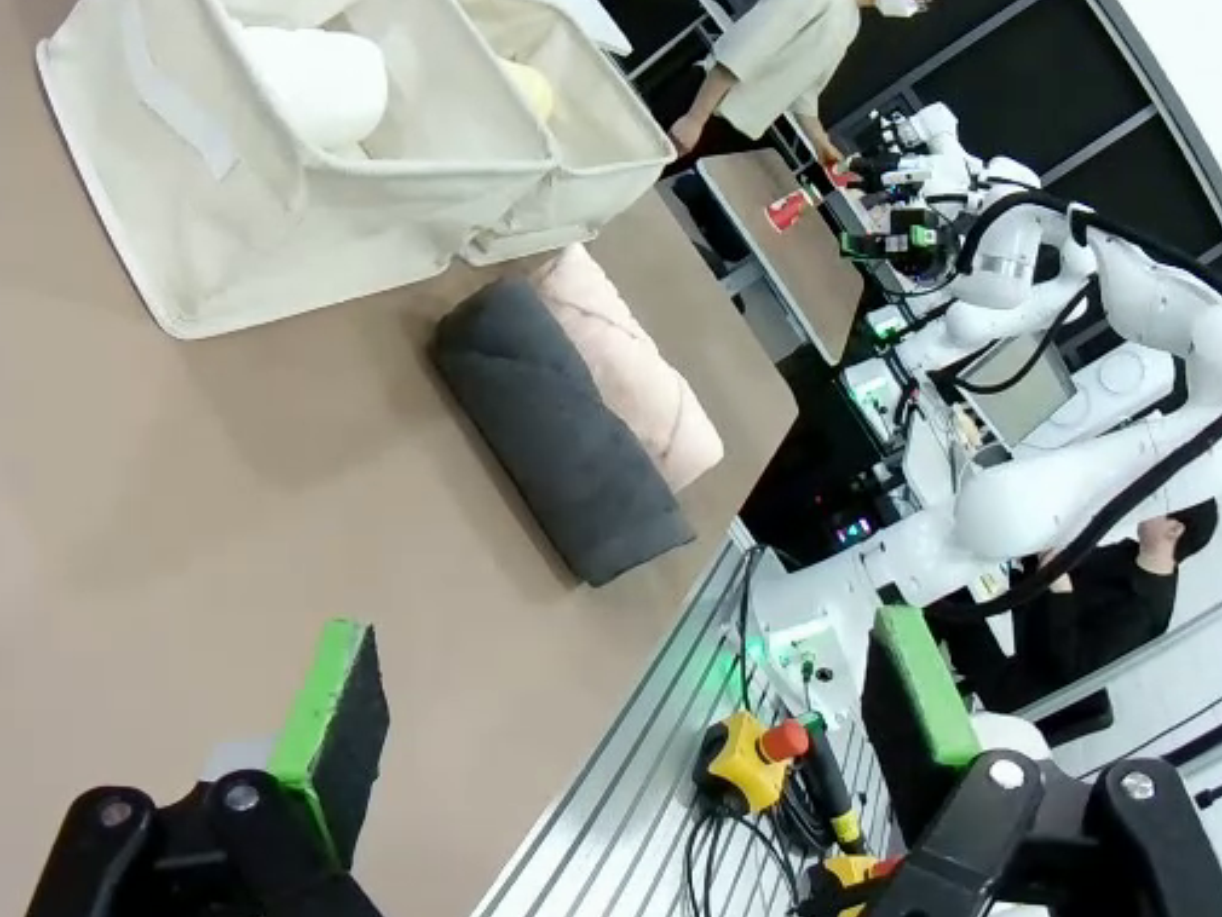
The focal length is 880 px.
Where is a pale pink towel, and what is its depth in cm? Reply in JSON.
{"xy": [644, 390], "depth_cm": 69.1}
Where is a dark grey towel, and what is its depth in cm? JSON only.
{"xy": [596, 489], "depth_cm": 55.2}
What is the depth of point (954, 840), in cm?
8.3
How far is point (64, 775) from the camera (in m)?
0.261
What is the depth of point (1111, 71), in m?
3.653
